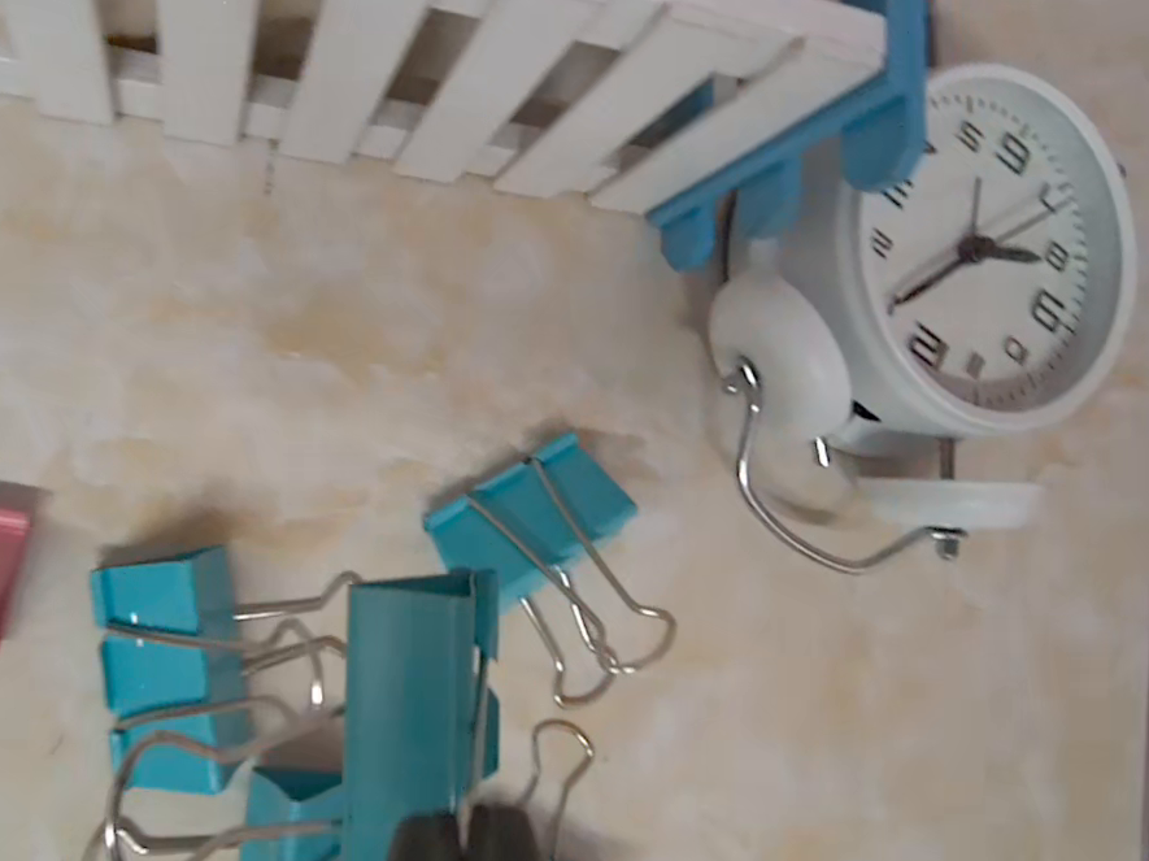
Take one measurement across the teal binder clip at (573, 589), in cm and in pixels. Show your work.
Physical size ≈ 7.0 cm
Edges: (501, 472), (625, 673)
Size in the image = sqrt((625 - 501)^2 + (673 - 472)^2) = 236 px
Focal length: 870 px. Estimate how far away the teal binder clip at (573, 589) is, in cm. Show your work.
Depth = focal length * physical size / size in the image = 870 * 7.0 / 236 = 25.8 cm
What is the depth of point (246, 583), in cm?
23.1
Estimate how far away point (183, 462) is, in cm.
23.0
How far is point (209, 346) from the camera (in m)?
0.235
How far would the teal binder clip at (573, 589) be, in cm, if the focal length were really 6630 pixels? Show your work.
Depth = focal length * physical size / size in the image = 6630 * 7.0 / 236 = 196.7 cm
